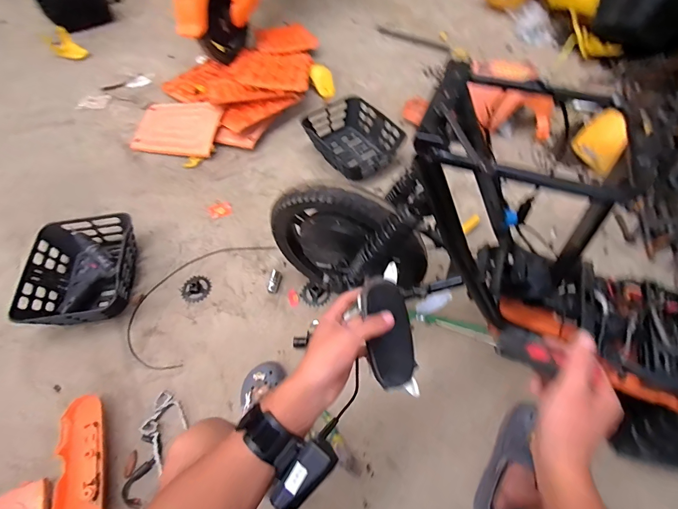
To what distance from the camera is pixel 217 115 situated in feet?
4.53

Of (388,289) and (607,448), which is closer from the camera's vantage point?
(388,289)

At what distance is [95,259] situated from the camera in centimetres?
102.1

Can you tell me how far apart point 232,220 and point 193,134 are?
441mm

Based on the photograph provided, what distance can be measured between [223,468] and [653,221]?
1.35 m

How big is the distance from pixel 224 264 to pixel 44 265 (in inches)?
20.05

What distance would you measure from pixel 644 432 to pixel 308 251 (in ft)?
2.63

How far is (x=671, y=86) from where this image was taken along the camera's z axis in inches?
52.54

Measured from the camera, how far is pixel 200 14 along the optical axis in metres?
1.39

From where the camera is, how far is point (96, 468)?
2.610 ft

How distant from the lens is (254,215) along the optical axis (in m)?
1.19

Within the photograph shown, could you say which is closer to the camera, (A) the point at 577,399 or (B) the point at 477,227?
(A) the point at 577,399

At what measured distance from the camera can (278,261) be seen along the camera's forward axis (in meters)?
1.08

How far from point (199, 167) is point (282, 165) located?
30.9 cm

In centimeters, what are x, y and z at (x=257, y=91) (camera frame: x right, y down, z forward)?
(-32.9, -66.0, 141.1)

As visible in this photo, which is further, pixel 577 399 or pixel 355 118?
pixel 355 118

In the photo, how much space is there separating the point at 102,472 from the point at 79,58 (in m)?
1.85

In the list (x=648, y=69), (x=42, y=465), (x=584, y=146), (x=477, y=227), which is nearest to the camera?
(x=42, y=465)

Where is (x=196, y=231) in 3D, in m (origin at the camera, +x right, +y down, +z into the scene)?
(-0.467, -0.075, 1.146)

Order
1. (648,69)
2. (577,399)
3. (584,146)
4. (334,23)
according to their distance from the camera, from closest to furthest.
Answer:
(577,399)
(584,146)
(648,69)
(334,23)

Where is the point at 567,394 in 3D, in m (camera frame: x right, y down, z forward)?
(0.221, 0.135, 0.338)

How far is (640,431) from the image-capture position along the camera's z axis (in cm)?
71.4

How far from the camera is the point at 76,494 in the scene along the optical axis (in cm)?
76.5
